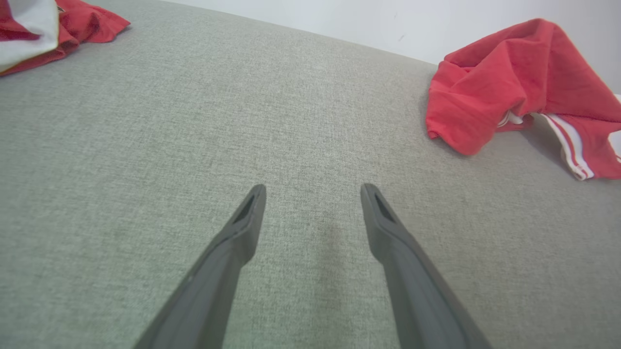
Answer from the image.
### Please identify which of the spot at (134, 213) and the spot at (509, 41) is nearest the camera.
spot at (134, 213)

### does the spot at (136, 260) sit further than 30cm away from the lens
Nope.

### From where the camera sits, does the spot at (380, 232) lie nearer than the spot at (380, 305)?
Yep.

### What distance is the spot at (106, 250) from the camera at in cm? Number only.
11

